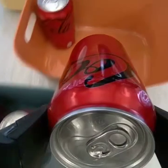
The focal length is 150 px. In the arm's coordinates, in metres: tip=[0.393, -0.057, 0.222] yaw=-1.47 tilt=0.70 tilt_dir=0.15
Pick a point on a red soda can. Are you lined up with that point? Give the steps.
Red soda can: at (99, 80)
Going straight down, the gripper lands at: (93, 111)
Offset right in the image ≈ 0.002 m
Offset up in the image ≈ 0.012 m
Image right, in the arm's axes = (cos(yaw), sin(yaw)) = (cos(-1.47), sin(-1.47)) = (0.101, -0.995)
Image up, in the arm's axes = (-sin(yaw), cos(yaw)) = (0.995, 0.101)
Move = offset right × image right + offset up × image up = 0.002 × (0.101, -0.995) + 0.012 × (0.995, 0.101) = (0.012, -0.001) m
New position = tip + move = (0.393, -0.057) + (0.012, -0.001) = (0.405, -0.058) m
Distance to move = √(0.012² + (-0.001)²) = 0.012 m
Lined up (within 0.02 m)? 0.012 < 0.02, so yes
